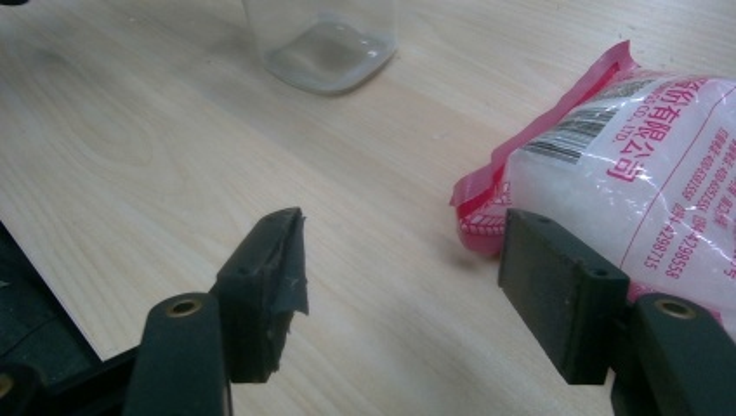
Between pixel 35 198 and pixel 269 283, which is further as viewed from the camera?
pixel 35 198

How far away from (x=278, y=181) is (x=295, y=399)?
97 millimetres

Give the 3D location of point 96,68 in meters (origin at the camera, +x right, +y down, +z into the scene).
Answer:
(-0.174, -0.090, 0.241)

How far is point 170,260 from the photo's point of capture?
0.159 meters

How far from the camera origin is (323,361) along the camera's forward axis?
133mm

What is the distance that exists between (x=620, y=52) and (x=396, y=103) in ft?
0.395

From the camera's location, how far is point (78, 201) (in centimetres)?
17.9

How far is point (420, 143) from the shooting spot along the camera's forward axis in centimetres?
19.2

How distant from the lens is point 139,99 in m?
0.221

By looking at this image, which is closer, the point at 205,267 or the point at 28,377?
the point at 28,377

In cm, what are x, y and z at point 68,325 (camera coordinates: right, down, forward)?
(-11.7, 4.6, 14.7)

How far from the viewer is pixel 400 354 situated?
0.439 ft

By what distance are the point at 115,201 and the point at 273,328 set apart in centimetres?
15.1

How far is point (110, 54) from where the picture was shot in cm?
25.0

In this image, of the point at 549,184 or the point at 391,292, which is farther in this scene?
the point at 391,292

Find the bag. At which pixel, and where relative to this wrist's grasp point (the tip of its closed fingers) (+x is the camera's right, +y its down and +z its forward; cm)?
(634, 182), offset (7.1, -1.4, -0.1)

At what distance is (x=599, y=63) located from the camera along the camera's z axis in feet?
0.627

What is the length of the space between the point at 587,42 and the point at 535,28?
0.033m
